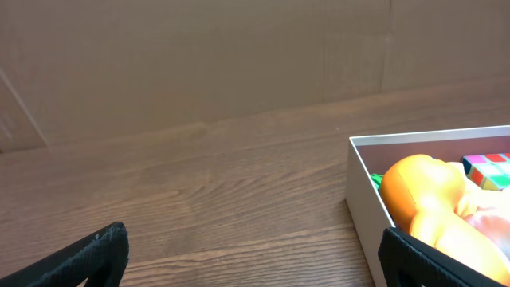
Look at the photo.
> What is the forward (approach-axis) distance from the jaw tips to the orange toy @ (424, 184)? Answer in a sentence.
For the fingertips to be even with the orange toy @ (424, 184), the arm must advance 4.5 inches.
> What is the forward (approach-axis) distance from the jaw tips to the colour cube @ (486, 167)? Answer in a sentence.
For the fingertips to be even with the colour cube @ (486, 167), the arm must advance 6.5 inches.
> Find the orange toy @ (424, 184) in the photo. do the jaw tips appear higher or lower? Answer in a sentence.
In the photo, the jaw tips appear lower than the orange toy @ (424, 184).
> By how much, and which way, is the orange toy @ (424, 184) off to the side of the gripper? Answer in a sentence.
Lining my fingers up with the orange toy @ (424, 184) takes a sideways move of 5.8 inches to the right.
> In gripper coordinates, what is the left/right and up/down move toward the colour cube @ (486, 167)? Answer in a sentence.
Aligning the claw with the colour cube @ (486, 167) in the end effector's frame takes 9.8 inches to the right and 2.8 inches down.
